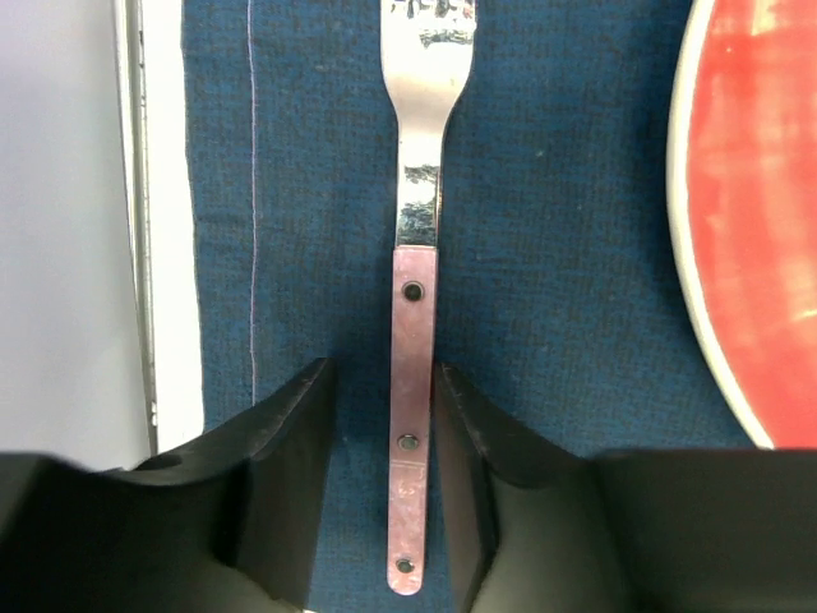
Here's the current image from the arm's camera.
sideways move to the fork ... Right by 1.1cm
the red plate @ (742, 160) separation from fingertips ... 10.2cm
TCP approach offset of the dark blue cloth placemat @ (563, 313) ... 0.5cm
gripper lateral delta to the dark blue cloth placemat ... Right by 4.9cm
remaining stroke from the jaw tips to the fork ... 4.7cm
